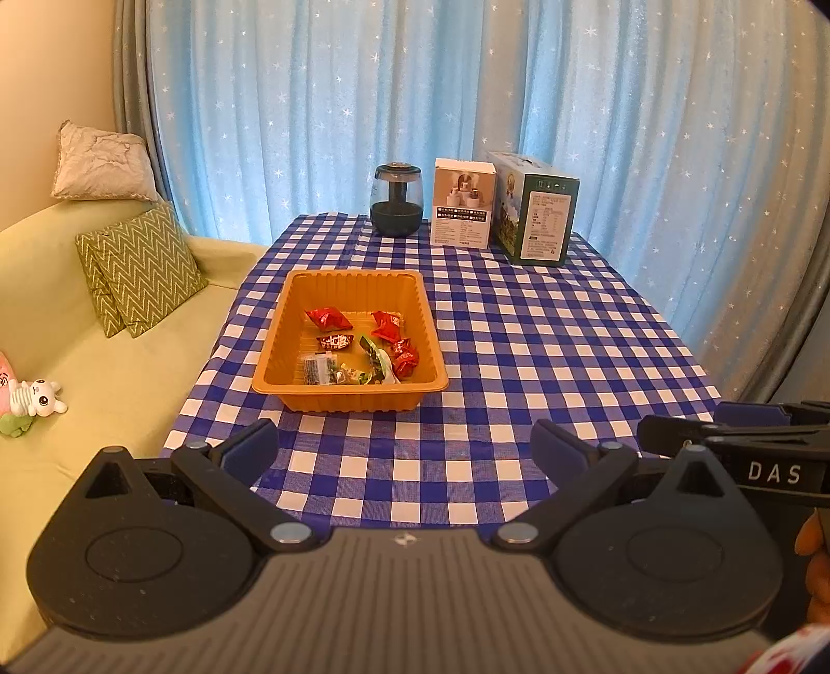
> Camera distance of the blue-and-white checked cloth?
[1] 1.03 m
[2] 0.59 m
[2] 0.59 m
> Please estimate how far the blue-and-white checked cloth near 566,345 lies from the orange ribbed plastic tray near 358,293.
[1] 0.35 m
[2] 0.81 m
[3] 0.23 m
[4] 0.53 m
[1] 0.35 m
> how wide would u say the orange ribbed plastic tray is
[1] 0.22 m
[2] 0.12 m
[1] 0.22 m
